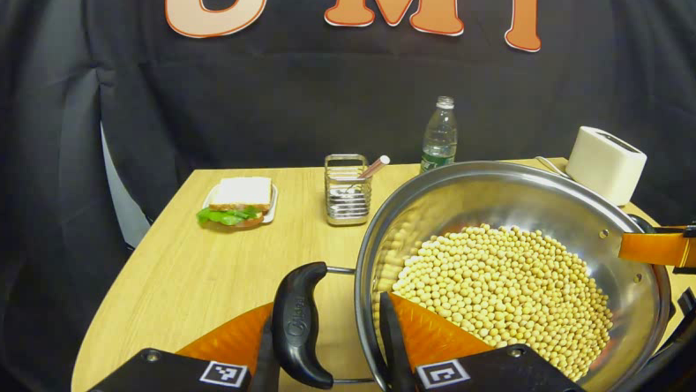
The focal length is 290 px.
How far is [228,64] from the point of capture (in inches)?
23.54

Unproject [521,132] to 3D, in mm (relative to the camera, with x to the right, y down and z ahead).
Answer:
(599, -222, 810)

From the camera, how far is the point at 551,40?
59.6 cm

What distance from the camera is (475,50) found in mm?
630

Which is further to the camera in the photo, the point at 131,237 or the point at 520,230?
the point at 131,237

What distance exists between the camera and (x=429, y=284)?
0.210 metres

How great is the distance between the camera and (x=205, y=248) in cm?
40.5

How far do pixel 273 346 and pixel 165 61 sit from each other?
80.0cm

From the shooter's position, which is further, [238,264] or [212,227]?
[212,227]

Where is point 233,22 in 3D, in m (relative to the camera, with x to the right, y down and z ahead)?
(-0.277, -0.474, 0.522)

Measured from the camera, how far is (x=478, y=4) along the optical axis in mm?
537

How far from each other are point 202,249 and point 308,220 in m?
0.195

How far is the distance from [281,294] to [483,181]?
8.33 inches

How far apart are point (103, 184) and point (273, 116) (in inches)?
21.32

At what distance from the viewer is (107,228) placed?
0.584 meters

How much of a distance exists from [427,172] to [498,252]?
114 millimetres

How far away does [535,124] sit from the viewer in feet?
2.611

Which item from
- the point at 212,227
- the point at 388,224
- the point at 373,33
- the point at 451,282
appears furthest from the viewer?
the point at 373,33

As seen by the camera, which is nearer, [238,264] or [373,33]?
[238,264]

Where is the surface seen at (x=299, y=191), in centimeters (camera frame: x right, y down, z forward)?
(-10.2, -1.1, 59.0)

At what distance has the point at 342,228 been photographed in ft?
1.607

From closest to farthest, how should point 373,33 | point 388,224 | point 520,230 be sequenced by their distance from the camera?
point 388,224, point 520,230, point 373,33

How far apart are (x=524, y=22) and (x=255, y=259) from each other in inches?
38.36
